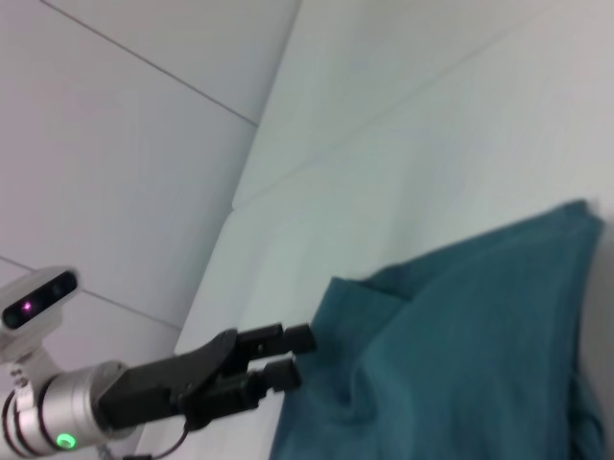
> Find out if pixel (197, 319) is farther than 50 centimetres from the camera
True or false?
True.
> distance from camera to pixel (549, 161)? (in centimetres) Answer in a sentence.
In camera coordinates, pixel (549, 161) has a depth of 37.6 centimetres.
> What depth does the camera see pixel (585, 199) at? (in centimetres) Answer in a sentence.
The distance between the lens and pixel (585, 199) is 33.6 centimetres.
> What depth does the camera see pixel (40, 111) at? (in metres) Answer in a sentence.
Pixel (40, 111) has a depth from the camera of 0.904 metres.
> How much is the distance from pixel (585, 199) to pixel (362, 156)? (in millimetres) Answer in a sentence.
The segment joining pixel (585, 199) and pixel (362, 156) has a length of 313 millimetres.
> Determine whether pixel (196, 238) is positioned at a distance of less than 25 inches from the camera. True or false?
False.
